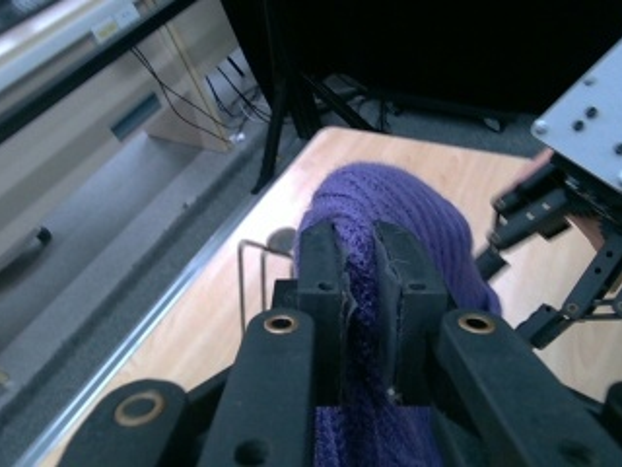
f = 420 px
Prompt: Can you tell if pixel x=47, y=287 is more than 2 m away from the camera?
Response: no

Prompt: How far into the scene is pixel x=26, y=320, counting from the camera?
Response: 1.45 m

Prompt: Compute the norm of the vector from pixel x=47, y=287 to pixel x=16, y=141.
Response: 0.60 m

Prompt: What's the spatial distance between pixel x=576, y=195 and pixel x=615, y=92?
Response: 0.07 m

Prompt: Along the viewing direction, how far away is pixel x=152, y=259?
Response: 1.48 m

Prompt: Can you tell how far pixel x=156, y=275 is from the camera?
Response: 1.43 m

